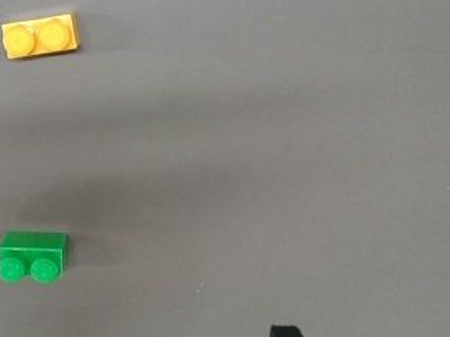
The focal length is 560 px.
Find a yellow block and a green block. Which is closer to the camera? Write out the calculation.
Yellow block: pixel (48, 35), depth: about 48.8 cm
Green block: pixel (36, 255), depth: about 53.8 cm
Comparison: 48.8 < 53.8
Closer to the camera: yellow block
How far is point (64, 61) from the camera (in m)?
0.534
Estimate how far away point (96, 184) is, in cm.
56.6
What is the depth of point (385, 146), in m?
0.567
